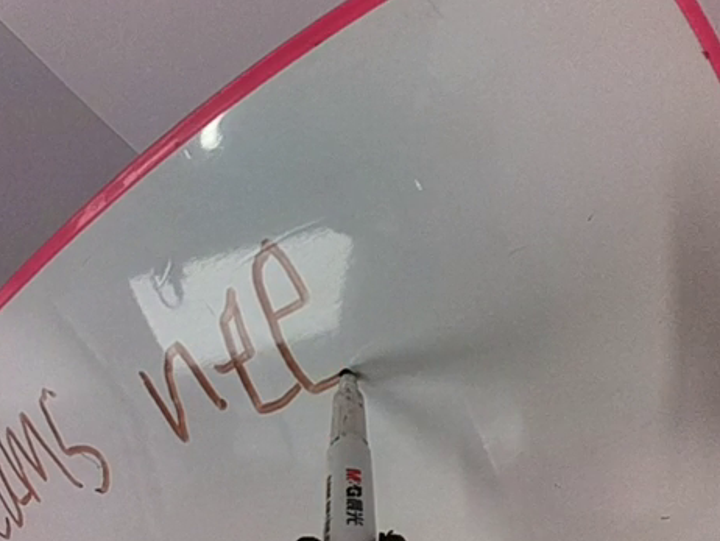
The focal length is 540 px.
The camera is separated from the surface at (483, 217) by 13 centimetres.
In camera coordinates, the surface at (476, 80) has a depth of 12 centimetres.
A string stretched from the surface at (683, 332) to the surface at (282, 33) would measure 47 centimetres.
